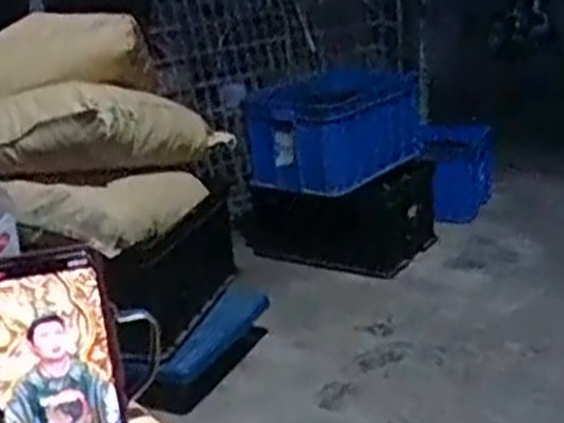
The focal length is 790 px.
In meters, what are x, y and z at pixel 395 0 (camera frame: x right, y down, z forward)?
(0.305, -0.567, 2.149)

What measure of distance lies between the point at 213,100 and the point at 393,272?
713mm

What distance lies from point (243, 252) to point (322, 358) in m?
0.356

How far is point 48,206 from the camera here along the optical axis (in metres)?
1.584

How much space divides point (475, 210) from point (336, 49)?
64.9cm

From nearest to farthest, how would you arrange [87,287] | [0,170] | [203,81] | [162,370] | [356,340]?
[87,287] → [0,170] → [162,370] → [356,340] → [203,81]

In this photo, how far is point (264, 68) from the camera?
2216 mm

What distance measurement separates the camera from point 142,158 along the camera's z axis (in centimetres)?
166.0

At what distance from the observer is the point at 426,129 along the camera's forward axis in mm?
2108

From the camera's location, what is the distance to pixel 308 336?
6.576ft

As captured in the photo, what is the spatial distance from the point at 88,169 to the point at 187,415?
0.584m

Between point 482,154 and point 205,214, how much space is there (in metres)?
0.855

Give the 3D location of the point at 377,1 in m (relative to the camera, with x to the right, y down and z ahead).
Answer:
(0.262, -0.576, 2.192)

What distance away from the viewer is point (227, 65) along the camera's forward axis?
7.226ft

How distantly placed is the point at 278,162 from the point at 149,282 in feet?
1.797

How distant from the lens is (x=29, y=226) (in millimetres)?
1611

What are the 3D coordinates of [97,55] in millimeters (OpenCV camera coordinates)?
(-374, -316, 1632)

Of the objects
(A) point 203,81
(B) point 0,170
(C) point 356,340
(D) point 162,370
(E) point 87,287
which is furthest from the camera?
(A) point 203,81

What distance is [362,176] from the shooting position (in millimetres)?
2076

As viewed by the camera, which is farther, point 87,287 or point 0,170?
point 0,170

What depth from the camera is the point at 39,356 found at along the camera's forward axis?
19.00 inches

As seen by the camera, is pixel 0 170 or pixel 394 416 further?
pixel 394 416

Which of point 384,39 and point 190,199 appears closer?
point 190,199
